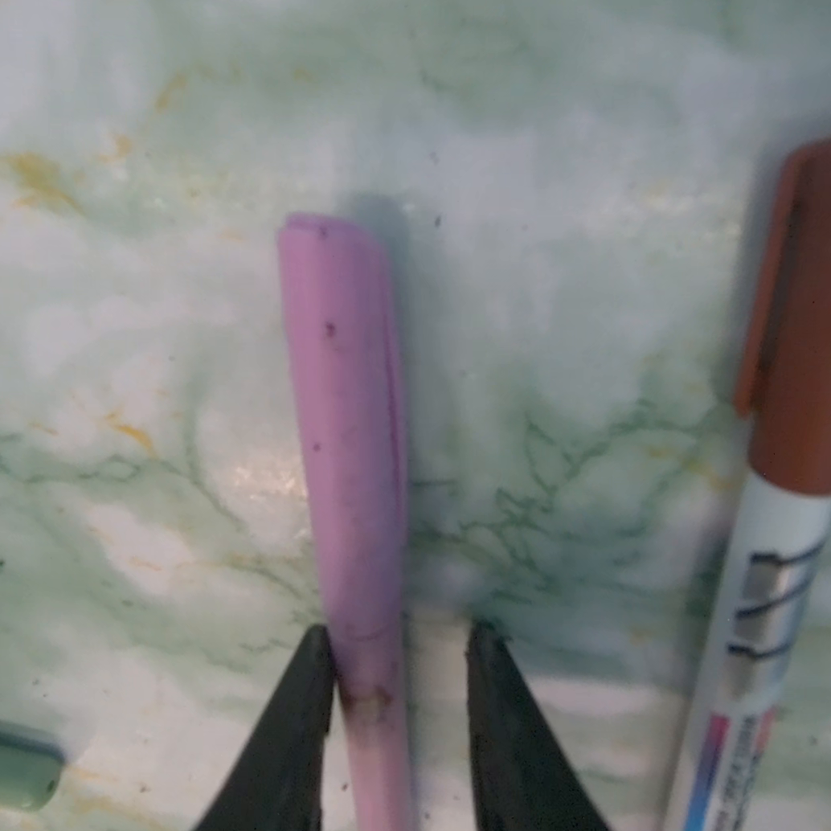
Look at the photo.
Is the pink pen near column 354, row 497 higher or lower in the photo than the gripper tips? higher
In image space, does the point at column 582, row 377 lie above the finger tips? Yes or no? yes
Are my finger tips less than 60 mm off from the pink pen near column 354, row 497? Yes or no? yes
